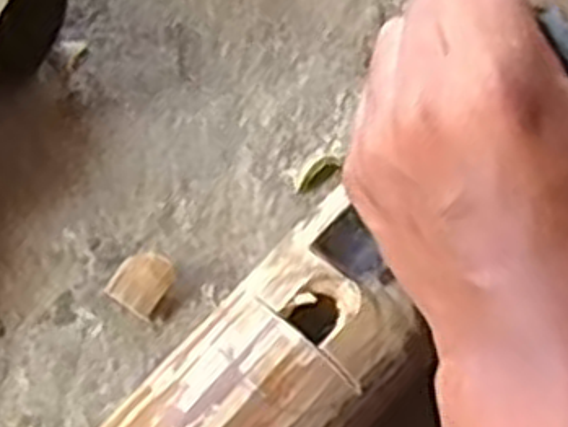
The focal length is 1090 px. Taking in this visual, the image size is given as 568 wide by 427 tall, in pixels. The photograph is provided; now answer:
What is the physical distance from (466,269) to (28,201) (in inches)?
9.26

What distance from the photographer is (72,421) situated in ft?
1.52

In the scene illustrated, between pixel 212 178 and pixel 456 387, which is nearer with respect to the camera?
pixel 456 387

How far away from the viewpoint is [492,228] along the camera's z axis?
32.1 centimetres

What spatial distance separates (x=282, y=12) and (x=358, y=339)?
20.7 centimetres

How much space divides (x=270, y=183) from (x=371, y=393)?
0.14m

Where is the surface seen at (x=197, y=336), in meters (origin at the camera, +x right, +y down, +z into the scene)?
(-0.034, 0.049, 0.428)

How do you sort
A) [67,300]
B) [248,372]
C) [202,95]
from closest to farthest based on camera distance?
[248,372]
[67,300]
[202,95]

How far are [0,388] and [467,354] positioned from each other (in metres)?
0.23

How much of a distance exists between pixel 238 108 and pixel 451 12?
0.726ft

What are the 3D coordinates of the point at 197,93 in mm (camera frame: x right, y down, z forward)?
(-42, -58, 531)

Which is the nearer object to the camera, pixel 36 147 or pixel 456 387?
pixel 456 387

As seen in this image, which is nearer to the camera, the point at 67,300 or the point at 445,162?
the point at 445,162

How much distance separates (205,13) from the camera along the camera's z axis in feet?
1.80

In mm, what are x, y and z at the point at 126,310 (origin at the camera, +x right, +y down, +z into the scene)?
(-71, 43, 483)

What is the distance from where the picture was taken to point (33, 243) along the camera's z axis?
487 mm

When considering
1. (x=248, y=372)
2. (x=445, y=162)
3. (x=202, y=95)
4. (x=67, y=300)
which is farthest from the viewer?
(x=202, y=95)

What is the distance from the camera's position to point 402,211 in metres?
0.34

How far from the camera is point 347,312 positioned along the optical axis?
0.42 metres

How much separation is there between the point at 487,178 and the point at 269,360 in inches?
5.11

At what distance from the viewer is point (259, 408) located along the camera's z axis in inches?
15.90

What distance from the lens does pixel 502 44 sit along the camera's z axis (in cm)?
31.0

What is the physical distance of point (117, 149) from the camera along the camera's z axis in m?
0.51
